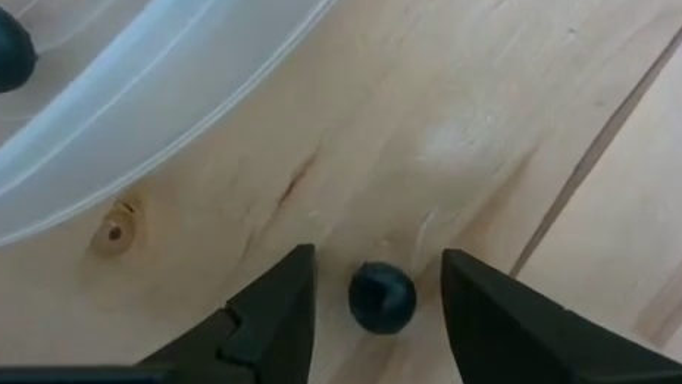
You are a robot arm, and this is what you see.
Quick sanity check: the spot at (525, 278) more than 3 in out from the camera? Answer yes or no. Answer: yes
depth check: the spot at (591, 274) vs the spot at (257, 325), which is farther Answer: the spot at (591, 274)
What's the distance to the spot at (412, 190) from the camera position? Answer: roughly 4.3 in
Need depth of the spot at (603, 239) from the camera. Answer: roughly 4.4 in
From where this photo was taken, how far away is the spot at (321, 205)? Answer: roughly 4.3 in
Please estimate how far the spot at (591, 274) lies from the spot at (525, 278). Answer: roughly 0.6 in
How far back from the lens is the spot at (679, 247)? Answer: roughly 4.5 in
